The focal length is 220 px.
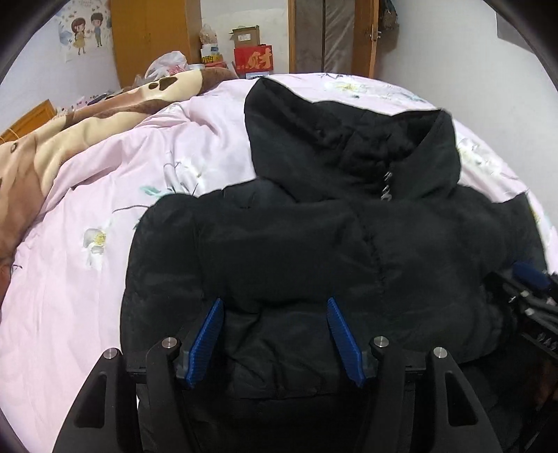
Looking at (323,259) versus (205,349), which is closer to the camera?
(205,349)

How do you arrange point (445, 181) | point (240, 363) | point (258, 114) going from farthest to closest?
point (258, 114), point (445, 181), point (240, 363)

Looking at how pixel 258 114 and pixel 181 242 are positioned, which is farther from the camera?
pixel 258 114

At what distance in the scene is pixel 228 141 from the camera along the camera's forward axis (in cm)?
33.1

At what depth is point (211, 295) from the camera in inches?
4.44

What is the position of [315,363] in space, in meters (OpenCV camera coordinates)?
(0.020, 0.063, 0.098)

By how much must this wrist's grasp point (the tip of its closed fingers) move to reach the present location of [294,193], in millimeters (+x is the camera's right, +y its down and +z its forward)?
(17, -82, 68)

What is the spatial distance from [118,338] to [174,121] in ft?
1.734

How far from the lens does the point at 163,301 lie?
11.1 cm

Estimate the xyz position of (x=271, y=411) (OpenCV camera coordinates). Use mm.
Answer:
(-3, 88, 87)

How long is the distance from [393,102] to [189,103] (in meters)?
0.605

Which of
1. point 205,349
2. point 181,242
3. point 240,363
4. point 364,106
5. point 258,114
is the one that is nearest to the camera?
point 205,349

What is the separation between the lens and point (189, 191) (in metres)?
0.253

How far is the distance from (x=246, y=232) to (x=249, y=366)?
75 mm

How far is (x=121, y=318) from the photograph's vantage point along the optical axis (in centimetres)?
11.3

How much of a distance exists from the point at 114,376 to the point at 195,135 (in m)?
0.406

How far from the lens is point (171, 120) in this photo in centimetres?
45.1

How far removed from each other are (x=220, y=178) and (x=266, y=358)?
231 mm

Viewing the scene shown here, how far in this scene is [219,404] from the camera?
89mm

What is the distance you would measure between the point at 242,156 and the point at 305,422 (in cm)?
31.6

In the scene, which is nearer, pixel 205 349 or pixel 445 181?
pixel 205 349

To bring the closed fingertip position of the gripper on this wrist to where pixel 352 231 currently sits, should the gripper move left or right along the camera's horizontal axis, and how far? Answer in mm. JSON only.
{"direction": "right", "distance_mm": 46}

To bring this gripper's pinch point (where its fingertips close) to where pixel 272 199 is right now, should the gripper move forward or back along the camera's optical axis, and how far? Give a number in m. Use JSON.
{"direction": "forward", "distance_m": 0.068}

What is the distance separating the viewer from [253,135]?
24.1 cm

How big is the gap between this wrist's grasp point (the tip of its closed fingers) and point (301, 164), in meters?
0.140

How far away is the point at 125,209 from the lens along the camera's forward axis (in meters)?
0.221

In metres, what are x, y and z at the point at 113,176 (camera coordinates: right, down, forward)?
(-0.322, -0.132, 0.318)
